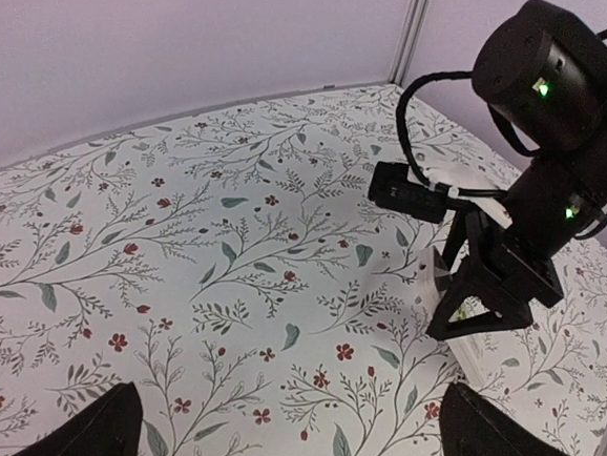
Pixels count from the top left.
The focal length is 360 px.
How much distance separates the camera from pixel column 304, row 135? Reply in plain English.
Answer:
0.540m, roughly.
In this picture, how far from the camera is pixel column 570, row 403? Reply in plain English.
Answer:
Maybe 0.286m.
Less than 0.4m between the lens and pixel column 418, row 8? True or false?
Answer:
false
Checking: how far is pixel column 253, row 108 from my camera right now? Reply in plain English.
Answer:
It's roughly 0.576m from the lens.
how far behind pixel column 46, row 229, depth-wise, is pixel column 118, row 100? Reply in plain English.
Answer:
Pixel column 118, row 100 is 0.137m farther back.
